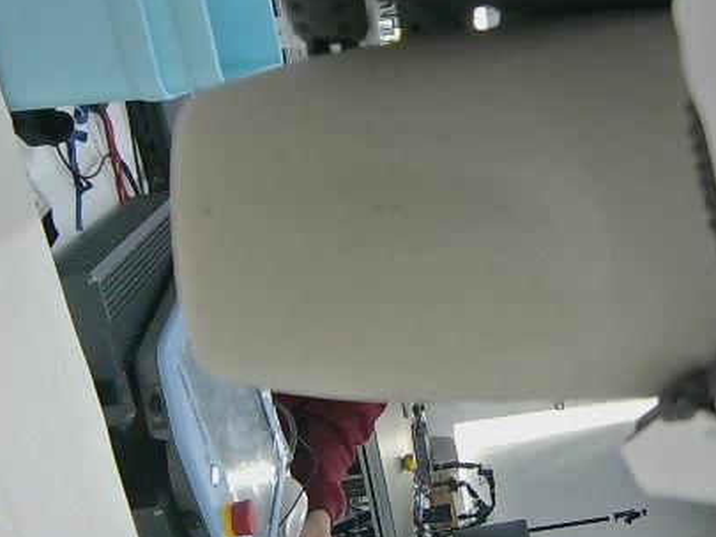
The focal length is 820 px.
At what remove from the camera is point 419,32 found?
109 millimetres

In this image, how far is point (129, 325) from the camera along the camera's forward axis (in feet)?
2.130

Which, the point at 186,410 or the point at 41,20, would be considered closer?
the point at 41,20

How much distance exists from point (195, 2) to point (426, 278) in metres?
0.384

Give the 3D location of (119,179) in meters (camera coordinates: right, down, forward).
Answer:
(-0.231, -0.088, 0.820)

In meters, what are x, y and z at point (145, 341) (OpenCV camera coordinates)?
(-0.160, 0.055, 0.647)

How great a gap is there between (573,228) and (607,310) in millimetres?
11

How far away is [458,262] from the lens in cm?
10.5

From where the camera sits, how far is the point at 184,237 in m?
0.120

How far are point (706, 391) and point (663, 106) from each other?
3.7 centimetres

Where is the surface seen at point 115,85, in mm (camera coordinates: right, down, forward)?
(-134, -102, 465)

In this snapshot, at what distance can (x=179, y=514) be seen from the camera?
685mm

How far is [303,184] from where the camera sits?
0.112 metres

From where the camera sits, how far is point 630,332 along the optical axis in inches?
3.94

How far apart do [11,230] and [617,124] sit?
1.394ft

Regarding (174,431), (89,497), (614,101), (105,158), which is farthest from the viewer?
(105,158)

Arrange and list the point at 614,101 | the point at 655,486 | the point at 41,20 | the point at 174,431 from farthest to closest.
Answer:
the point at 174,431
the point at 41,20
the point at 655,486
the point at 614,101

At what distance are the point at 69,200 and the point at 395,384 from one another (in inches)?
25.55

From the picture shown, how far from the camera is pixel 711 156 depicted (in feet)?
0.286

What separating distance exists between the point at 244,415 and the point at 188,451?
161 millimetres

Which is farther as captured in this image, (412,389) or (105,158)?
(105,158)

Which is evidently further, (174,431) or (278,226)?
(174,431)

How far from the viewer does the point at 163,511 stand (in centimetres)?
66.3
